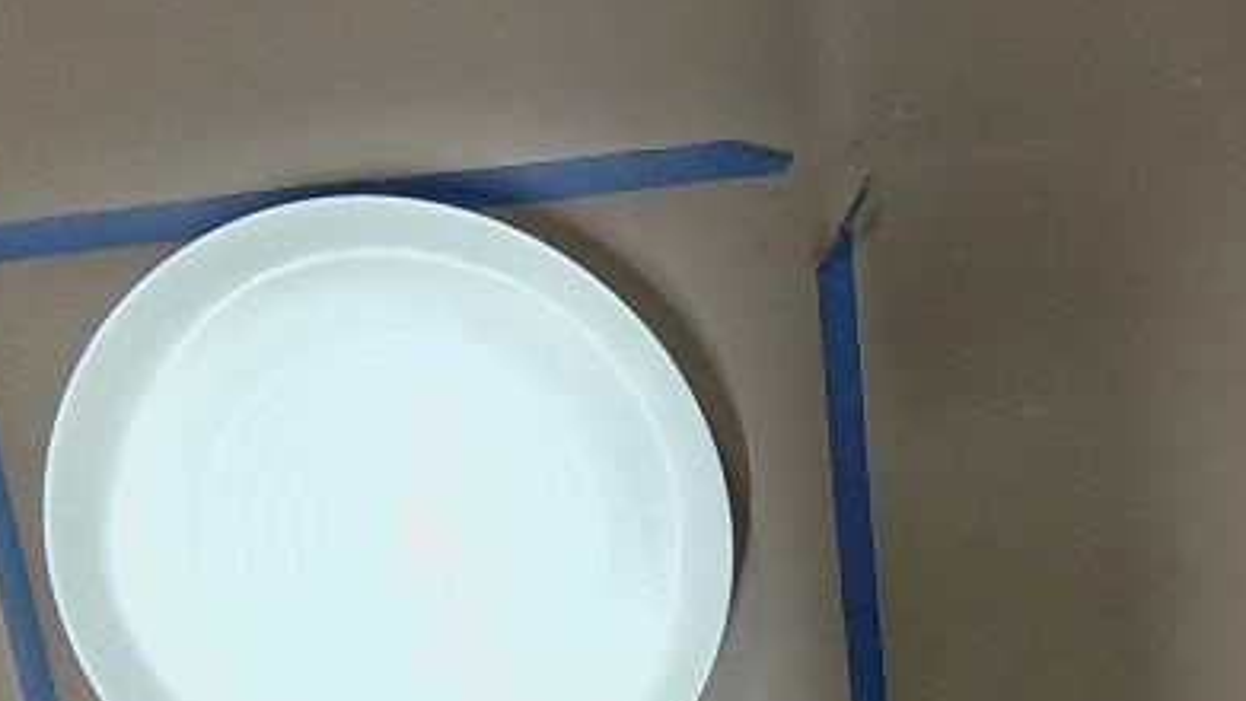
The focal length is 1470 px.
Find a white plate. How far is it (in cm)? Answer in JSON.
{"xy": [387, 514], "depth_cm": 40.1}
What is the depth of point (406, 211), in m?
0.37
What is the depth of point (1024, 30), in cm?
36.6
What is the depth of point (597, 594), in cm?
40.3
